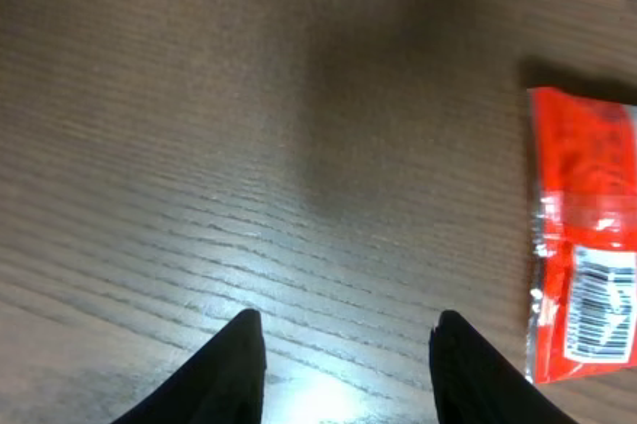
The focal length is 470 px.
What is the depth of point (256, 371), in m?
0.10
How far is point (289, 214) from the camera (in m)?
0.19
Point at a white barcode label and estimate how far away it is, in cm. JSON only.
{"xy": [604, 289], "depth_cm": 17.0}
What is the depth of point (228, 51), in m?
0.19
